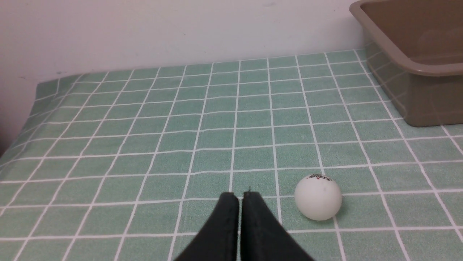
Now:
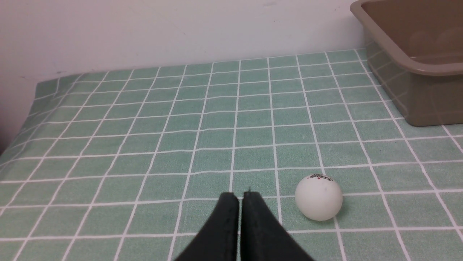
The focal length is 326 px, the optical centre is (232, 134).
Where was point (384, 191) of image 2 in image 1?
[383, 191]
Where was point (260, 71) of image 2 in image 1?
[260, 72]
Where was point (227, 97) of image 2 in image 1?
[227, 97]
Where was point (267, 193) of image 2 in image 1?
[266, 192]
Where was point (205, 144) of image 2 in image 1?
[205, 144]
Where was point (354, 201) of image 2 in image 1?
[354, 201]
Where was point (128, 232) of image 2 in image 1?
[128, 231]
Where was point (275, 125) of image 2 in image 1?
[274, 125]
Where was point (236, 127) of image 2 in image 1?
[236, 128]
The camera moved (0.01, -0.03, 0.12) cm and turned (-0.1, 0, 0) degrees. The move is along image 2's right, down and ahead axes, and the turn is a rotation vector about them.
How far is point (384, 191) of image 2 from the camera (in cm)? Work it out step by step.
In image 1: (383, 191)
Lens distortion: small
Corrected for the turn = (383, 191) rotated by (0.1, 0, 0) degrees = (383, 190)
Disparity in x = 383 - 384 = -1 px, too small to triangulate
Estimated depth ~ 30.3 cm
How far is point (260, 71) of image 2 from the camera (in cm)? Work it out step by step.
In image 1: (260, 72)
Lens distortion: small
Corrected for the turn = (260, 72) rotated by (0.1, 0, 0) degrees = (260, 71)
Disparity in x = 260 - 260 = 0 px, too small to triangulate
Estimated depth ~ 50.6 cm
